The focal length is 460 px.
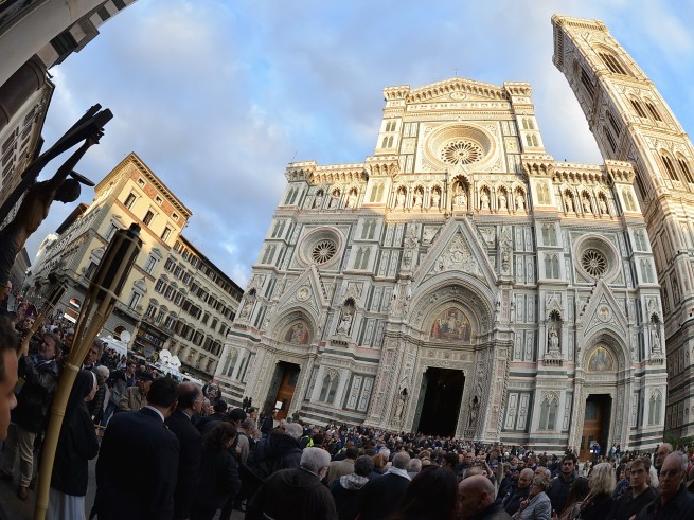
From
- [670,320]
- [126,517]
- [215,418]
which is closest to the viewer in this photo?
[126,517]

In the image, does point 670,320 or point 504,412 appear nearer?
point 504,412

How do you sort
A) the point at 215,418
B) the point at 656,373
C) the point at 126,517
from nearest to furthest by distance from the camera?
the point at 126,517 → the point at 215,418 → the point at 656,373

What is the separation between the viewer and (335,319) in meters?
26.9

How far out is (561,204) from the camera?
1149 inches

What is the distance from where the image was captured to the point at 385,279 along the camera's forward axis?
92.5 ft

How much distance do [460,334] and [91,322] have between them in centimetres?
2556

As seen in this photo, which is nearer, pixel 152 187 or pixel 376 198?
pixel 376 198

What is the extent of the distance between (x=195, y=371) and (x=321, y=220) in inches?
928

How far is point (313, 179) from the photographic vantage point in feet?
111

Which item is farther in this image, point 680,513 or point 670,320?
point 670,320

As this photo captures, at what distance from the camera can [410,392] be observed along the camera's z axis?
2502 centimetres

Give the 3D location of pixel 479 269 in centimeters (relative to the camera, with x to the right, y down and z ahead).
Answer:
(766, 55, 2710)

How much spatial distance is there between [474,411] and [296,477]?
73.1ft

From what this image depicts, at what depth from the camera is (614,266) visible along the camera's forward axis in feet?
87.7

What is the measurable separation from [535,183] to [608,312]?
356 inches

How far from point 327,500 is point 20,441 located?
354 centimetres

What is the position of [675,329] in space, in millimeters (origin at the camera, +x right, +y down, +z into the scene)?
(18683, 3983, 26909)

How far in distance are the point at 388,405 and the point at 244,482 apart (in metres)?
19.3

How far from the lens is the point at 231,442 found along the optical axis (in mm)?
4643

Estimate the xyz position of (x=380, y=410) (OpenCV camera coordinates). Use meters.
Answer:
(1.74, 7.77, 24.00)

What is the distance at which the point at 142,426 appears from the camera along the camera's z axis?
330 centimetres

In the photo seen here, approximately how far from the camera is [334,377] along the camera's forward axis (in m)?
25.3
